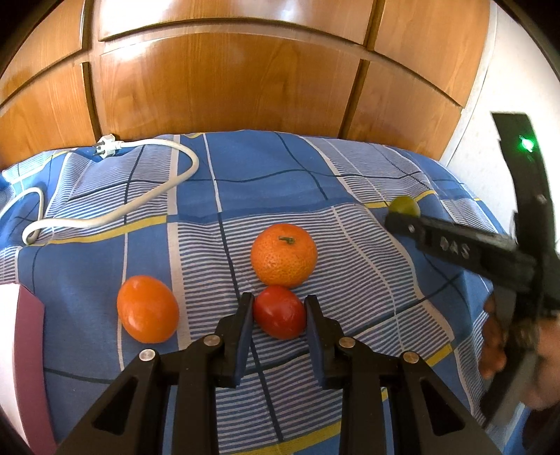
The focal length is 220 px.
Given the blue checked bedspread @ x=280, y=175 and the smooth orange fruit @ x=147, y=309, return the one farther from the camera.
The blue checked bedspread
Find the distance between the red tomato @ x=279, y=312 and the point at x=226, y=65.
About 11.1 in
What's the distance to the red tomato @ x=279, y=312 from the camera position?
About 4.1 in
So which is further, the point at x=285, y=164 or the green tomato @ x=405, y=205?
The point at x=285, y=164
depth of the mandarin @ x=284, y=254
About 4.4 in
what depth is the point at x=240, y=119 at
About 10.4 in
